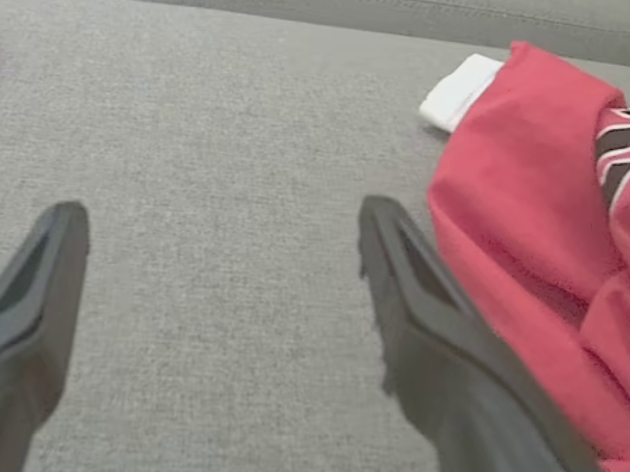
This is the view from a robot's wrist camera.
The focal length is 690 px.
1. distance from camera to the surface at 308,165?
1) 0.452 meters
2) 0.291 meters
2)
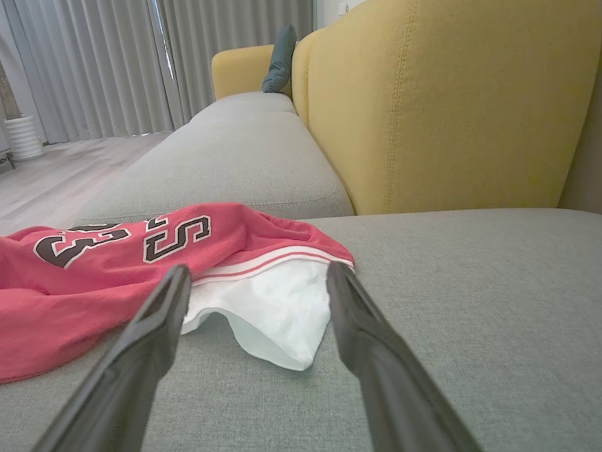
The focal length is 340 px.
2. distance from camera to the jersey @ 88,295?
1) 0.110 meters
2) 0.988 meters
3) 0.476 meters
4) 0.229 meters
4)
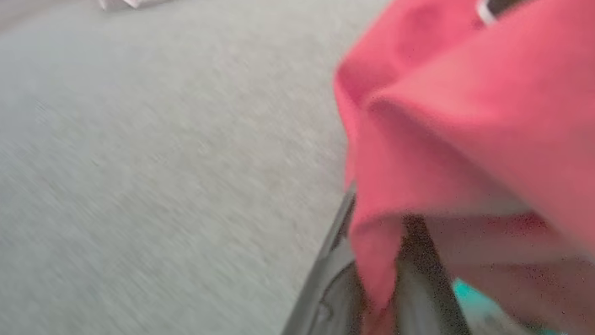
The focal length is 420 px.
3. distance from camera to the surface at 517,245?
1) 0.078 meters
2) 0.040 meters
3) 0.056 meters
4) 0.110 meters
1)
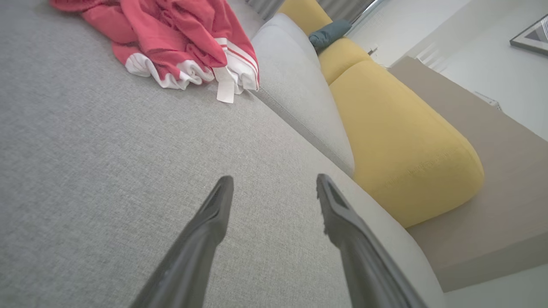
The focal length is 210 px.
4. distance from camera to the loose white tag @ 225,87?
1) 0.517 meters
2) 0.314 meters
2)
